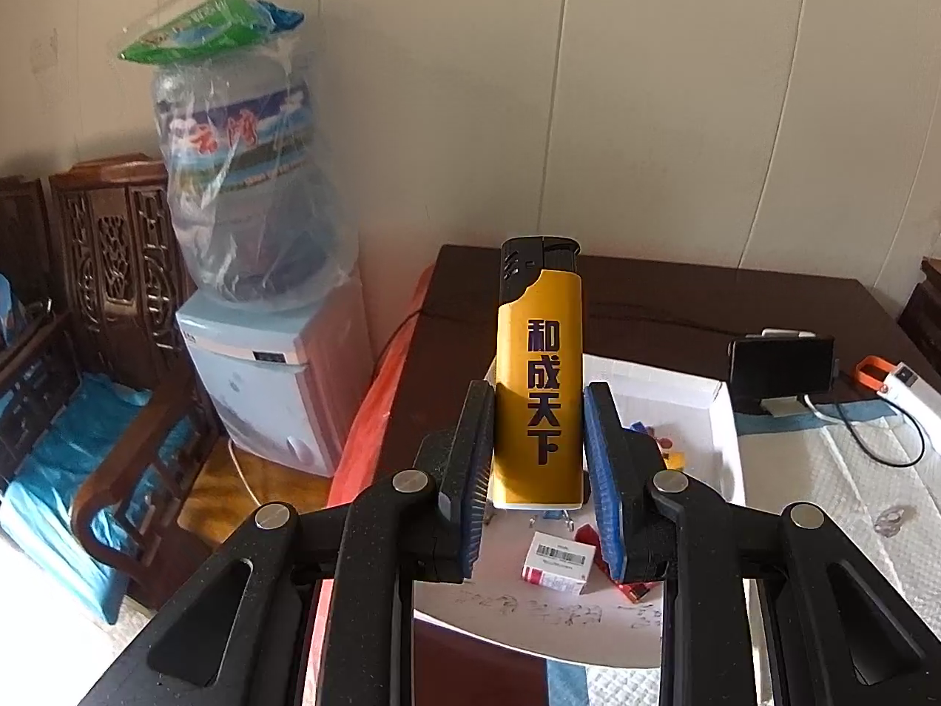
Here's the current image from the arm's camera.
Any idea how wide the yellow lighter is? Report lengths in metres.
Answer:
0.023 m.
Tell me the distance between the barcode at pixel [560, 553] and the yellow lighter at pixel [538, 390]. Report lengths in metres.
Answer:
0.248 m.
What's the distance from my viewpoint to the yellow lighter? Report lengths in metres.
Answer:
0.114 m.
